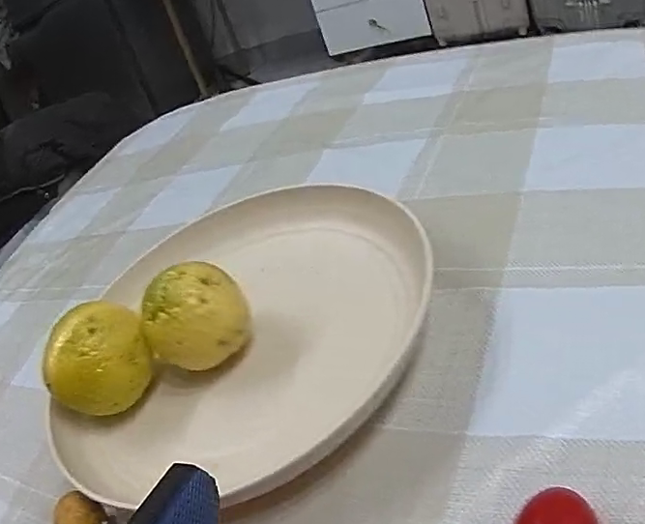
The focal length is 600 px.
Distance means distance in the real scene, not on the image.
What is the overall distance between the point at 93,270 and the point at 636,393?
375mm

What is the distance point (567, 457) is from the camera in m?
0.171

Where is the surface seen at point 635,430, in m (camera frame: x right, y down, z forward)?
(0.100, 0.054, 0.167)

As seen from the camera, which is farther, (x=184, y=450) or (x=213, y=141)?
(x=213, y=141)

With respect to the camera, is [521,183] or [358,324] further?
[521,183]

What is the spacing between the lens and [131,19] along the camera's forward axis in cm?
221.0

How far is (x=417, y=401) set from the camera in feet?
0.704

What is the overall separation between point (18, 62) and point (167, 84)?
3.593ft

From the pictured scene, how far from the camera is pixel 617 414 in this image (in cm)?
17.4

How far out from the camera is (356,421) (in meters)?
0.193

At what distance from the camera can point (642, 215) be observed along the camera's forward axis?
0.809ft

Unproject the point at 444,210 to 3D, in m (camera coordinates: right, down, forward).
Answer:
(0.064, -0.028, 0.308)

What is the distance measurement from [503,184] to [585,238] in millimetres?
69

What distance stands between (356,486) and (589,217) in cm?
16.6

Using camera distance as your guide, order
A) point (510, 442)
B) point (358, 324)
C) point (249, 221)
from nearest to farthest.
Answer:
point (510, 442)
point (358, 324)
point (249, 221)

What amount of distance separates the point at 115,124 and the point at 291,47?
1589 millimetres

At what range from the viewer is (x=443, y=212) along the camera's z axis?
0.307 meters

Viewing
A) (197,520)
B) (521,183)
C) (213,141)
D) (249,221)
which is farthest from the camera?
(213,141)

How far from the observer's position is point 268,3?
7.904 ft

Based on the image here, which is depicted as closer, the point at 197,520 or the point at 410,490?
the point at 197,520

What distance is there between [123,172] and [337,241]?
0.349 m

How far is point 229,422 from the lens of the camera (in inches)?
9.43

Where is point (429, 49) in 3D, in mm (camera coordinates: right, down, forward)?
(323, -698, 1839)
